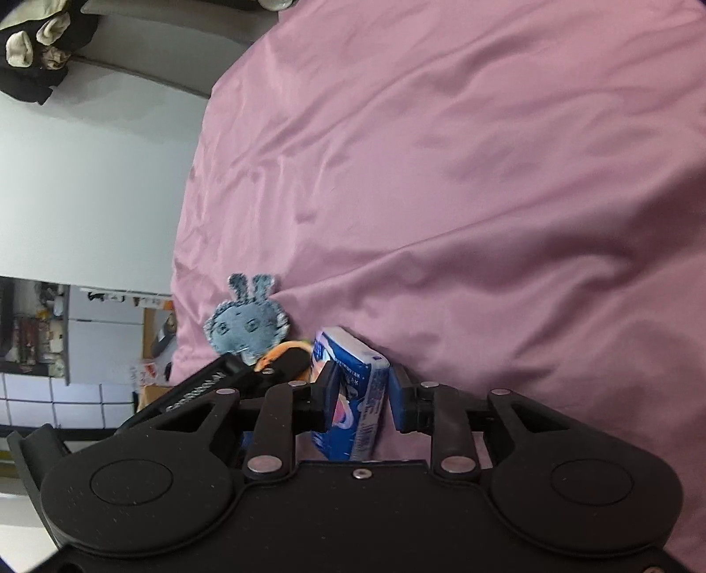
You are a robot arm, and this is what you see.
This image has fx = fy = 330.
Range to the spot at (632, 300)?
About 8.3 centimeters
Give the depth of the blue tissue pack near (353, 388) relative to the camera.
About 13.3 centimeters
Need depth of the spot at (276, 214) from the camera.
About 25.2 centimeters
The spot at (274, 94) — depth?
About 27.1 centimeters
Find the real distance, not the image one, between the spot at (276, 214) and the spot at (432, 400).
About 20.4 centimeters
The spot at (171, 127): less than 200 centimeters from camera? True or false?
True
